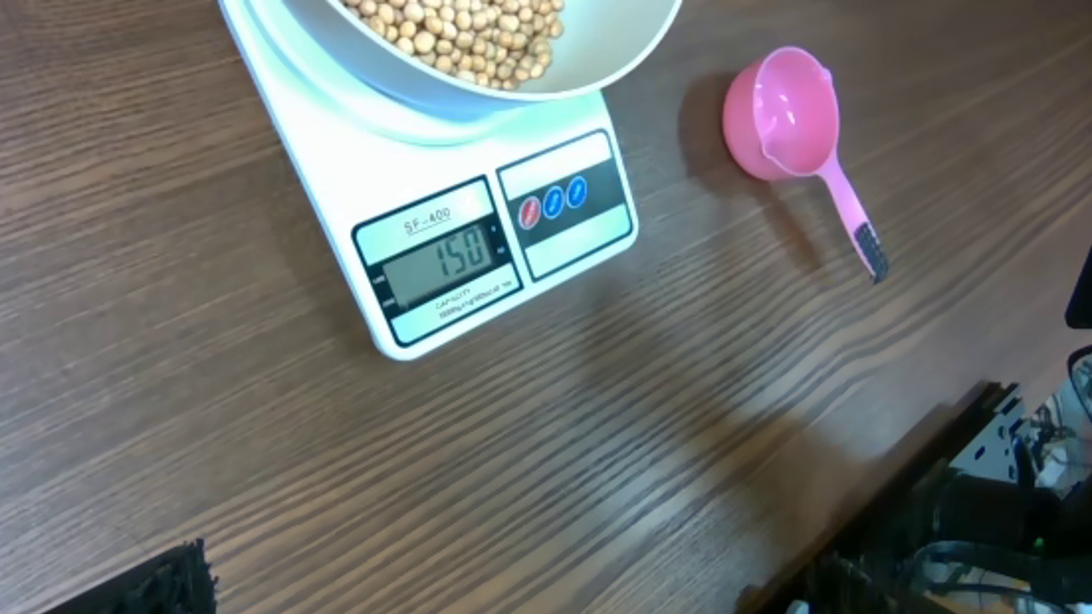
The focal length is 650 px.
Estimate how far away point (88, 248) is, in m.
0.231
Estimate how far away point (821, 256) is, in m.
0.429
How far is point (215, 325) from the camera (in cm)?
25.2
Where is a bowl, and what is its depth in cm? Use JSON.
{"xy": [615, 28], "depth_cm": 24.7}
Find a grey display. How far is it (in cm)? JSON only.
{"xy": [452, 258], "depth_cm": 28.0}
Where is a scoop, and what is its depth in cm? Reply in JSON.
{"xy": [783, 100], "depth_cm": 38.8}
